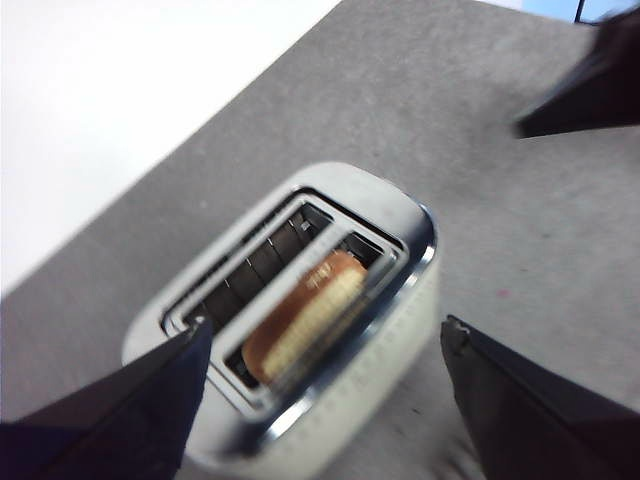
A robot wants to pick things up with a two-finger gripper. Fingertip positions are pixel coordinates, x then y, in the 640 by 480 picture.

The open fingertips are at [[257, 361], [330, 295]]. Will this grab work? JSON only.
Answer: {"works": false, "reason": "too_narrow"}

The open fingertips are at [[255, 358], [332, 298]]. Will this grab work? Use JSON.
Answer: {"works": false, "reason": "too_narrow"}

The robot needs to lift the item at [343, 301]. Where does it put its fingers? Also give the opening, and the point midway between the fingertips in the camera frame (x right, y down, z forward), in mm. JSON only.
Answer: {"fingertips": [[263, 299], [354, 335]], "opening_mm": 72, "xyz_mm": [-14, 52, 308]}

